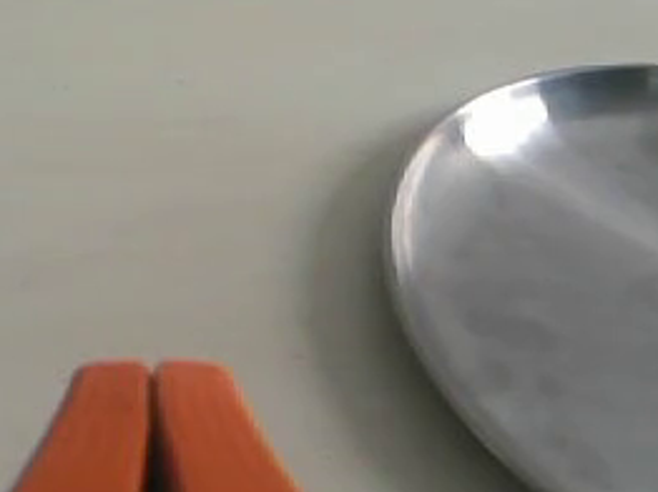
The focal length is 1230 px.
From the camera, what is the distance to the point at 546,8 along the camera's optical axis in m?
0.56

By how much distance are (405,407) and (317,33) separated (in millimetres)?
207

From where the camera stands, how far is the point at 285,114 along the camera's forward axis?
470mm

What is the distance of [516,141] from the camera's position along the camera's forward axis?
1.502 feet

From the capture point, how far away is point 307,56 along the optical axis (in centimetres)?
50.4

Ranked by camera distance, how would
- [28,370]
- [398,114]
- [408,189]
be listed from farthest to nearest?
[398,114] → [408,189] → [28,370]

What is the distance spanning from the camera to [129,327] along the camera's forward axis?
1.222ft

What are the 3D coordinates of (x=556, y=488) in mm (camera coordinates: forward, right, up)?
(341, 57, -62)

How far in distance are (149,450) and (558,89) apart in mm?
396

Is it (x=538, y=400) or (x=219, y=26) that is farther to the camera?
(x=219, y=26)

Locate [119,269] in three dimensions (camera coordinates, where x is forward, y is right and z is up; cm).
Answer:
(39.1, -6.6, -0.8)

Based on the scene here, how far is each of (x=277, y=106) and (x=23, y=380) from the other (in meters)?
0.17

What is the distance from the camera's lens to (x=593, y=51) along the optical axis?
535mm

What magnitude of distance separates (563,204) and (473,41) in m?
0.11

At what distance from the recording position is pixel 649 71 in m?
0.49

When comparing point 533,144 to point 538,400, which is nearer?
point 538,400

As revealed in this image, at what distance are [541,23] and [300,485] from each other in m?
0.28

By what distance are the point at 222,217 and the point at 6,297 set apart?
81 millimetres

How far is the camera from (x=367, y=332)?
0.39 metres

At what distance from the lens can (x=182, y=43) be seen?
1.644 feet

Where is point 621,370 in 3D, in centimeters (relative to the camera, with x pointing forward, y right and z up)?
(38.7, 8.4, -3.6)

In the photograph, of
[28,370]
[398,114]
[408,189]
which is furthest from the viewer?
[398,114]

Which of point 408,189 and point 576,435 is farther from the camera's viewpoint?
point 408,189
